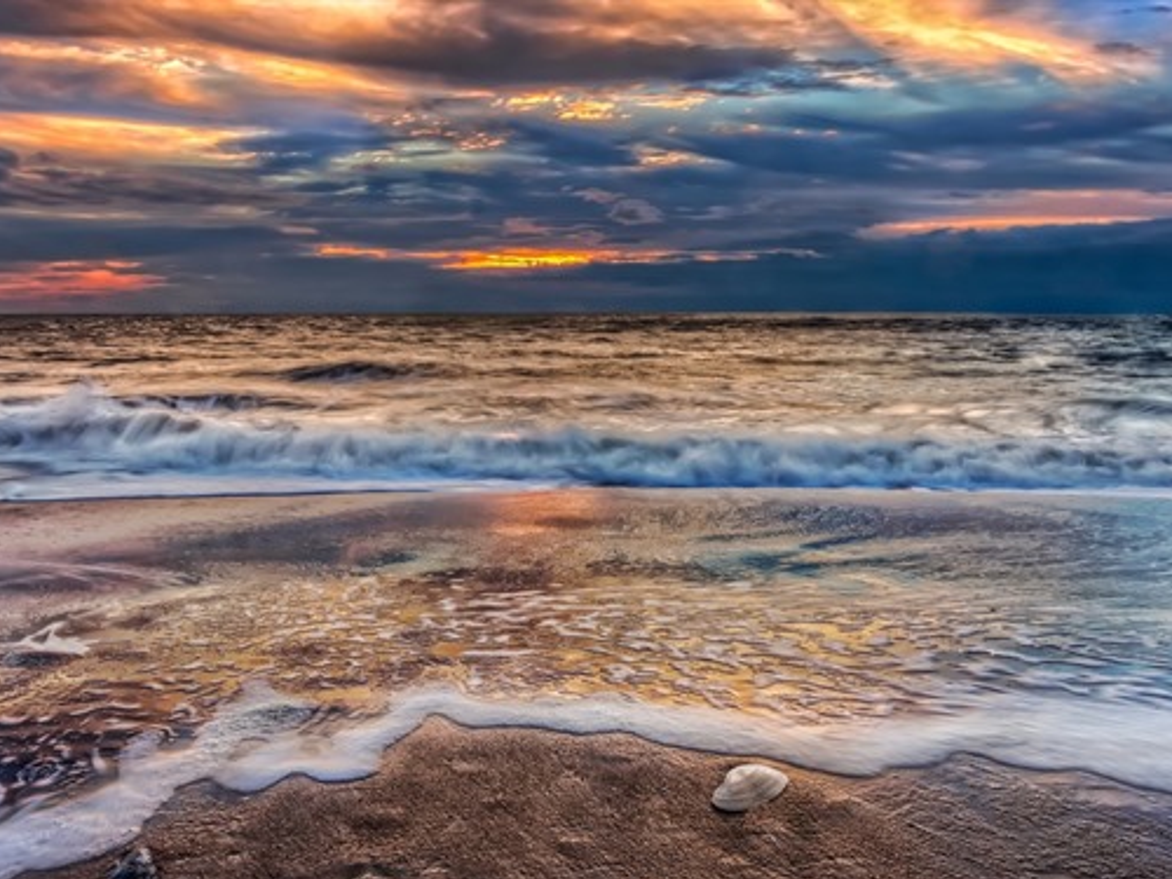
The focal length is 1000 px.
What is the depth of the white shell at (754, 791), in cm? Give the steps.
Opposite edges: (710, 804), (786, 774)
True size ≈ 21.5 cm
Size in pixels = √((786 - 710)² + (804 - 774)²) = 82 px
Depth = focal length × true size / size in pixels = 1000 × 21.5 / 82 = 262.2 cm
